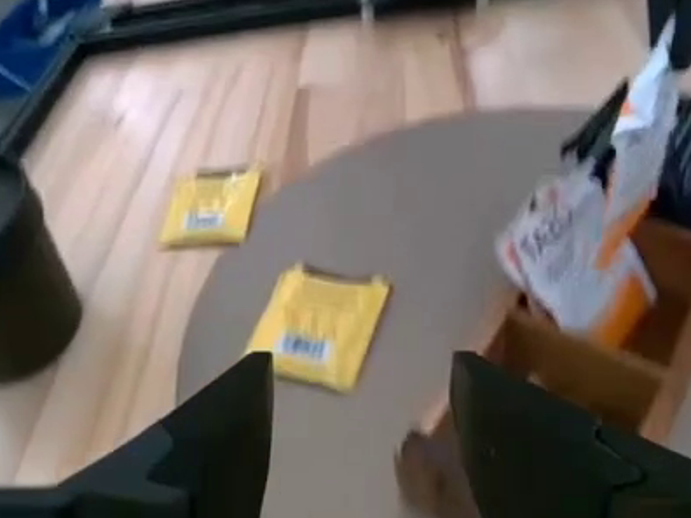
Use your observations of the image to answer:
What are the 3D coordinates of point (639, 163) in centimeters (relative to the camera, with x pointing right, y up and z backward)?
(10.5, 3.4, -20.9)

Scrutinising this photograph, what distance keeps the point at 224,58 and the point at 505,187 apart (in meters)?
0.325

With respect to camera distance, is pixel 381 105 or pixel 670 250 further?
pixel 381 105

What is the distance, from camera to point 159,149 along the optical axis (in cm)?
46.7

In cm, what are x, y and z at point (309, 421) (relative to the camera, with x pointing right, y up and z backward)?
(-1.8, -8.2, -28.0)

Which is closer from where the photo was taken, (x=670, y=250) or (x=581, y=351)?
(x=581, y=351)

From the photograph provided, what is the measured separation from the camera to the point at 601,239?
241 mm

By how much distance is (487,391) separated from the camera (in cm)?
8.8

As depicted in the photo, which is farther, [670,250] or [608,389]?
[670,250]

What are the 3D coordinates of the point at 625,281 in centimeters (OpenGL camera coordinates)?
(12.6, -1.1, -26.1)

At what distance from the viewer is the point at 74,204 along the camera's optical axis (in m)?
0.435

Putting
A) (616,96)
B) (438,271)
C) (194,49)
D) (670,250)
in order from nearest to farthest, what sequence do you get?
1. (670,250)
2. (616,96)
3. (438,271)
4. (194,49)

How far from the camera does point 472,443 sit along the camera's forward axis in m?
0.095

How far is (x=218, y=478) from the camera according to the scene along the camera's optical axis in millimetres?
65

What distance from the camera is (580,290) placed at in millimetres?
241

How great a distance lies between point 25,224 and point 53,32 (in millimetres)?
2619

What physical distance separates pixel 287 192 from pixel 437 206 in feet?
0.350

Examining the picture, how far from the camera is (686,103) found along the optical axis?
283 millimetres

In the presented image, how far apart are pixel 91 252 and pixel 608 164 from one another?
1.082ft

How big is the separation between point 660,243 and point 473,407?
218 millimetres

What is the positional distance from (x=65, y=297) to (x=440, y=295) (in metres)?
0.223

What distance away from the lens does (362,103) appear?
0.467 metres

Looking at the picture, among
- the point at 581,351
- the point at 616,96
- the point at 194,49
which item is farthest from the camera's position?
the point at 194,49
